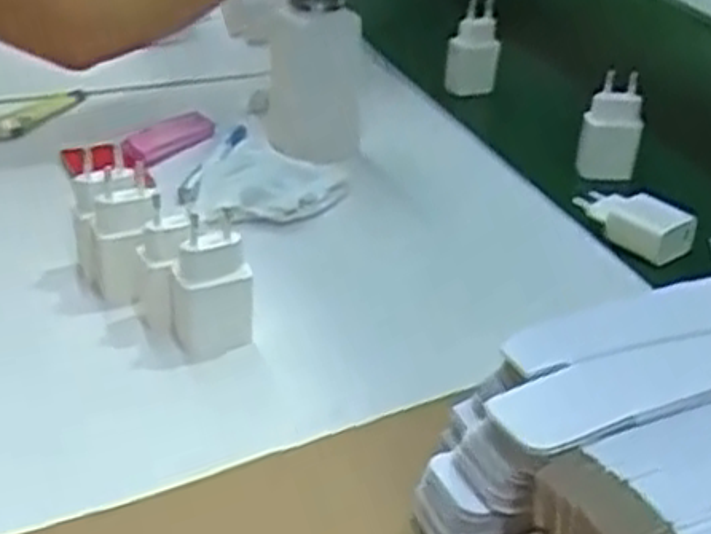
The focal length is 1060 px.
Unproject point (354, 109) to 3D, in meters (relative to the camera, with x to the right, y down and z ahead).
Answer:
(-0.001, -0.123, 0.830)

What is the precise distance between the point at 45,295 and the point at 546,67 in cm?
111.9

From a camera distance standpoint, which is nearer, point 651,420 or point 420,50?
point 651,420

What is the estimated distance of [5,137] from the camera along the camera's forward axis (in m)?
0.78

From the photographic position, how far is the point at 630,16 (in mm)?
1560

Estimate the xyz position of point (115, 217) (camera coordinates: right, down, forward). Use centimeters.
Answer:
(-13.1, -2.7, 57.9)

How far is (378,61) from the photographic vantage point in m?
0.80

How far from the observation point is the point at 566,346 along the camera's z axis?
0.45 metres

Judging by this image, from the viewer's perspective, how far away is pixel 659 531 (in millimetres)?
368

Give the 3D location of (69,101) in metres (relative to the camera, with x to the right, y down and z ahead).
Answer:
(-0.225, -0.130, 0.840)

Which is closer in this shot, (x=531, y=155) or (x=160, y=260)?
(x=160, y=260)

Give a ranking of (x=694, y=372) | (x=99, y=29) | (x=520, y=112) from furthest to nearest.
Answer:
(x=520, y=112)
(x=99, y=29)
(x=694, y=372)

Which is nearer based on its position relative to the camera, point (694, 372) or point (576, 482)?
point (576, 482)

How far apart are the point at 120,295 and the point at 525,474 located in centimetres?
28.4

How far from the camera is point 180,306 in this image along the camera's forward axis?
570 mm

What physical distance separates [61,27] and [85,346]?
340 millimetres

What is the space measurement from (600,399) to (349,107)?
45.9 centimetres

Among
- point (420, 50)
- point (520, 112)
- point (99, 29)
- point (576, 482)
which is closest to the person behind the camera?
point (576, 482)

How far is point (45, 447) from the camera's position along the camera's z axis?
1.998 feet

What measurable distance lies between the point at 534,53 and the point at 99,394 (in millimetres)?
1124

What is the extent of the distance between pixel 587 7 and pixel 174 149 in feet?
3.03

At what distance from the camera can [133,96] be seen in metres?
0.88

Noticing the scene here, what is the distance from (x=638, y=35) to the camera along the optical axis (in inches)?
62.48
